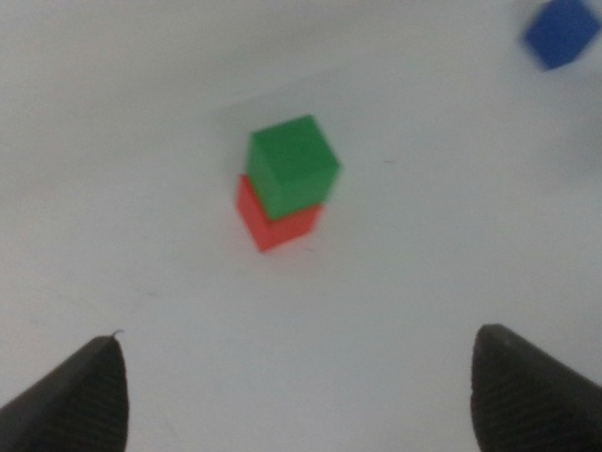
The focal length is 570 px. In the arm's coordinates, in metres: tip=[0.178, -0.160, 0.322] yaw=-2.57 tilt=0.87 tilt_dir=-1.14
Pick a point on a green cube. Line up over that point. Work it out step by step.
Green cube: at (294, 163)
Going straight down, the gripper lands: below the picture
Error right in the picture ~ 0.037 m
Error up in the picture ~ 0.188 m
Picture right, in the arm's axes = (cos(yaw), sin(yaw)) = (cos(-2.57), sin(-2.57)) = (-0.841, -0.541)
Picture up, in the arm's axes = (-sin(yaw), cos(yaw)) = (0.541, -0.841)
Move = error right * picture right + error up * picture up = 0.037 * (-0.841, -0.541) + 0.188 * (0.541, -0.841) = (0.071, -0.178) m
New position = tip + move = (0.178, -0.160) + (0.071, -0.178) = (0.249, -0.338) m
Distance to move = sqrt(0.071**2 + (-0.178)**2) = 0.192 m
Lined up to begin with (within 0.02 m)? 0.192 >= 0.02, so no
